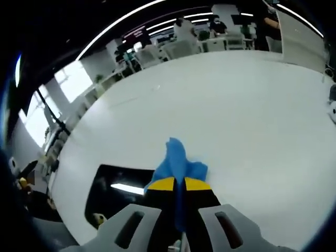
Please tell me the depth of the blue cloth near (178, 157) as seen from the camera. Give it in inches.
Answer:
4.9 in
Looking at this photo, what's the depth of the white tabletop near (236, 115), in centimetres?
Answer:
20.4 cm
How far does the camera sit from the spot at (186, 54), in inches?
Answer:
53.7 in
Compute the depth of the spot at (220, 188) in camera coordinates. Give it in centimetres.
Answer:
12.7 cm
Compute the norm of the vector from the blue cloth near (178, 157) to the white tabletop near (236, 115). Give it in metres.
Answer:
0.159 m
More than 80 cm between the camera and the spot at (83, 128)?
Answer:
no
